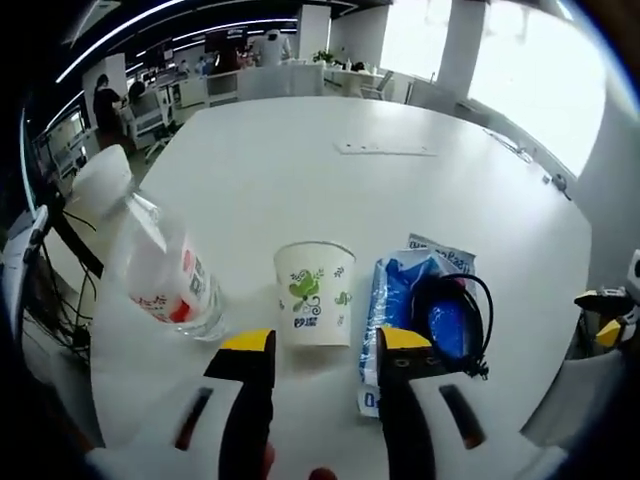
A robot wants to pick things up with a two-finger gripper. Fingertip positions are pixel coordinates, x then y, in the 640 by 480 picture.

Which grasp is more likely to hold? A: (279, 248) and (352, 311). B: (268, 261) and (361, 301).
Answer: B

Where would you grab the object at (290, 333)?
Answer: [[262, 295], [362, 306]]

